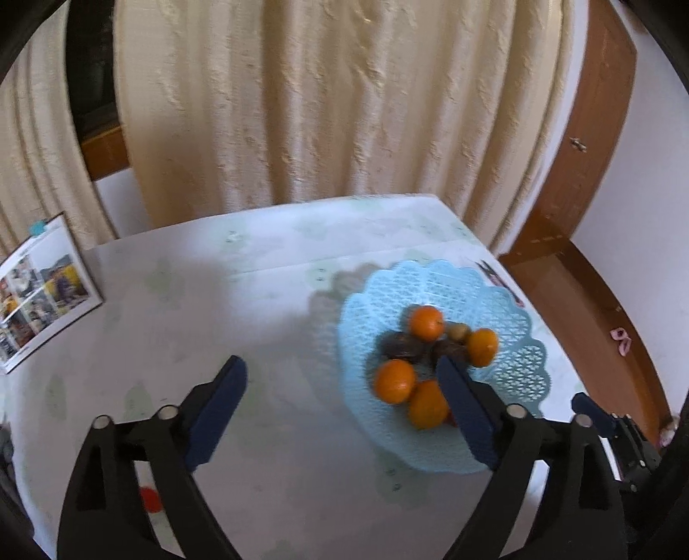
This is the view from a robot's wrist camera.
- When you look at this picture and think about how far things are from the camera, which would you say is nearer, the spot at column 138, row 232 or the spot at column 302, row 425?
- The spot at column 302, row 425
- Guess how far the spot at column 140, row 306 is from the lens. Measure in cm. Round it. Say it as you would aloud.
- Twenty-six centimetres
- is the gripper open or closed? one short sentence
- The gripper is open.
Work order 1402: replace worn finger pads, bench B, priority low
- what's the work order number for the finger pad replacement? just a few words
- Work order 1402
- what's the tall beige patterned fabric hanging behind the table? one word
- Curtain
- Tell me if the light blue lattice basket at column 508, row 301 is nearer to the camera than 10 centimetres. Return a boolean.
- False
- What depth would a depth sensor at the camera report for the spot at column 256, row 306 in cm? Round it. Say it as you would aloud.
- Twenty-eight centimetres
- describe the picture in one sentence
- A gripper is over a table with a light blue basket of orange and dark fruit-like items on it, with beige curtains behind and a brown door to the right.
